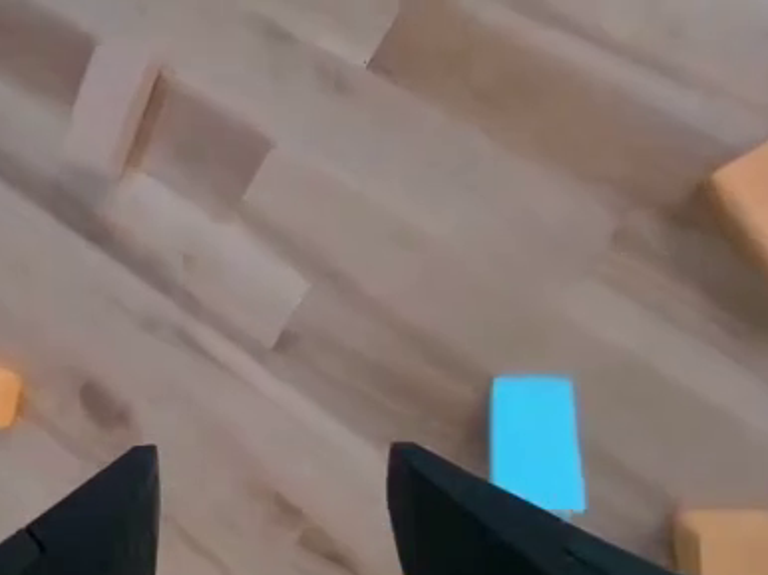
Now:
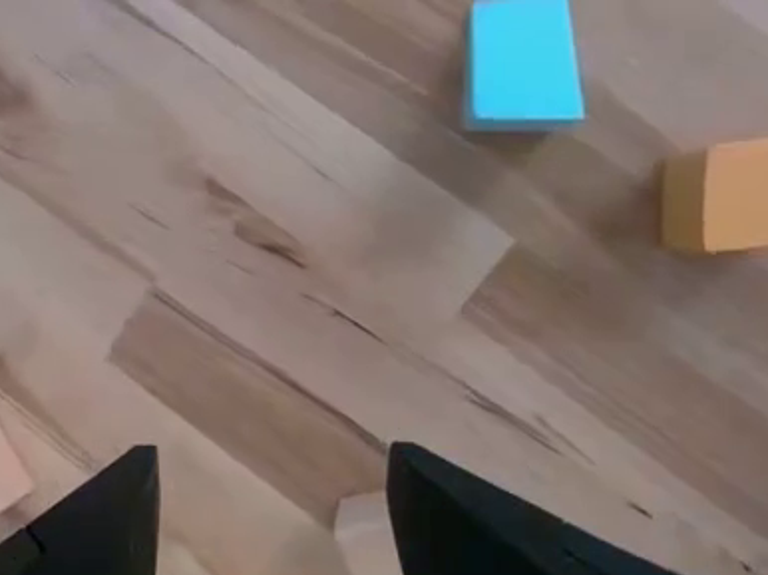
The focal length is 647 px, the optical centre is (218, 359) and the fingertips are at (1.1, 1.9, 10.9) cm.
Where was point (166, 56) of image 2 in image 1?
[239, 394]
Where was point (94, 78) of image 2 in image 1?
[177, 405]
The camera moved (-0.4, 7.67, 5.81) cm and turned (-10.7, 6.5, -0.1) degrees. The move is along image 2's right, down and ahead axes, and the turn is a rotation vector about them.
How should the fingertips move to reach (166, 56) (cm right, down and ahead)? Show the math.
Same point in image 1: (239, 394)
Lens distortion: small
With the camera's turn undone = (239, 394) rotated by (10.7, -6.5, 0.1) degrees = (165, 272)
Disparity in y = 272 − 56 = 216 px
Pixels from centre = 272 − 359 = -87 px
Depth = (focal length × move down − pixels from centre × move ahead) ÷ disparity = (647 × 7.67 − (-87) × 5.81) ÷ 216 = (4962.49 − (-505.47)) ÷ 216 = 5467.96 ÷ 216 = 25.3 cm
Right of the camera = (x − centre x) × depth ÷ focal length = (166 − 218) × 25.3 ÷ 647 = -2.0 cm
Down from the camera = (y − centre y) × depth ÷ focal length = (56 − 359) × 25.3 ÷ 647 = -11.8 cm
From the fingertips = (right, down, depth) − fingertips = (-2.0, -11.8, 25.3) − (1.1, 1.9, 10.9) = (-3.1, -13.7, 14.4) cm
Would closing now pinch that exact spot? no
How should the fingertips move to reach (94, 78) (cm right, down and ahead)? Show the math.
Same point in image 1: (177, 405)
Lens distortion: small
With the camera's turn undone = (177, 405) rotated by (10.7, -6.5, 0.1) degrees = (102, 283)
Disparity in y = 283 − 78 = 205 px
Pixels from centre = 283 − 359 = -76 px
Depth = (focal length × move down − pixels from centre × move ahead) ÷ disparity = (647 × 7.67 − (-76) × 5.81) ÷ 205 = (4962.49 − (-441.56)) ÷ 205 = 5404.05 ÷ 205 = 26.4 cm
Right of the camera = (x − centre x) × depth ÷ focal length = (94 − 218) × 26.4 ÷ 647 = -5.1 cm
Down from the camera = (y − centre y) × depth ÷ focal length = (78 − 359) × 26.4 ÷ 647 = -11.5 cm
From the fingertips = (right, down, depth) − fingertips = (-5.1, -11.5, 26.4) − (1.1, 1.9, 10.9) = (-6.2, -13.4, 15.5) cm
Would closing now pinch that exact spot? no
